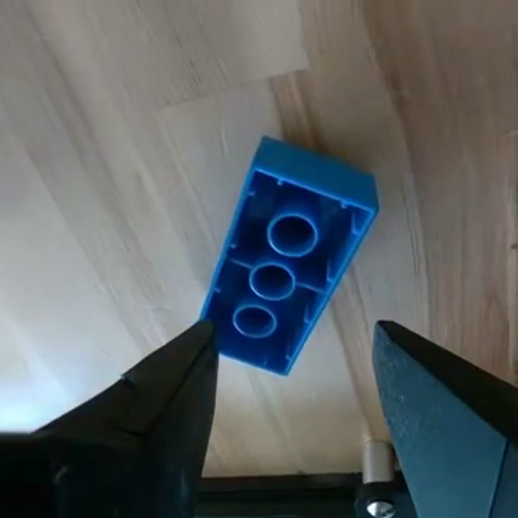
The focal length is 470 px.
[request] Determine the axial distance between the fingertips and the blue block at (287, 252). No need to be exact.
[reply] About 2 cm.
